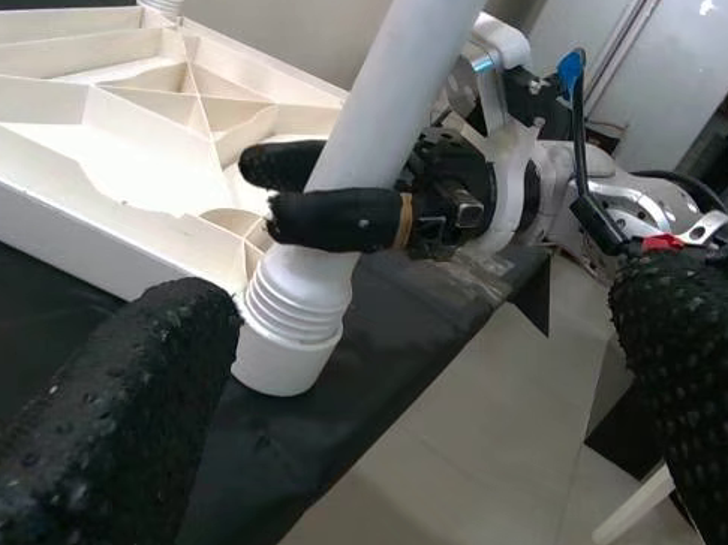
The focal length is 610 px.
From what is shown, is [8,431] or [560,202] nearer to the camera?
[8,431]

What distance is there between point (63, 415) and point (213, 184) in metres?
0.406

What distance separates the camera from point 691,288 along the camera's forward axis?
8.5cm

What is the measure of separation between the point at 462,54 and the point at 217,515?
23.0cm

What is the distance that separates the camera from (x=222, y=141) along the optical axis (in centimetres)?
49.3

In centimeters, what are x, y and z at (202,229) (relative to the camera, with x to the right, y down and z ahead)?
(-8.6, -2.3, 32.4)

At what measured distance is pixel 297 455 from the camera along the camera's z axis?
31.0 cm

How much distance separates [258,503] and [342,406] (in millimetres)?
85

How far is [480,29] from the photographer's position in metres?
0.276

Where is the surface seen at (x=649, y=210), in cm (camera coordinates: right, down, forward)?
(14.6, -3.2, 30.7)

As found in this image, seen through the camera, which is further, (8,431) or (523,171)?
(523,171)

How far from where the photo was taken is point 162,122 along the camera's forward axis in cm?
45.5

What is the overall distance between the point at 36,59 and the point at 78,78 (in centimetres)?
4.3

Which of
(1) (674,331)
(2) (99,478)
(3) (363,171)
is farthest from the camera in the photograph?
(3) (363,171)

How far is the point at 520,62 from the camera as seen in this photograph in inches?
11.07

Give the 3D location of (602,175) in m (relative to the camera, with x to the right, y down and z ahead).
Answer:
(0.130, -0.053, 0.326)

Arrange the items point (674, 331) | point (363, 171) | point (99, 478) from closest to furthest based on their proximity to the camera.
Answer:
1. point (99, 478)
2. point (674, 331)
3. point (363, 171)

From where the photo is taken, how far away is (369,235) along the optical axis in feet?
0.921

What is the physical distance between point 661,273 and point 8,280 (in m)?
0.317

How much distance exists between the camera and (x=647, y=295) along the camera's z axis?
9.1cm

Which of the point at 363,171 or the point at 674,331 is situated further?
the point at 363,171

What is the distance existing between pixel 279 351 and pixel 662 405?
0.244 metres

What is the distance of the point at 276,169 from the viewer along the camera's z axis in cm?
33.8
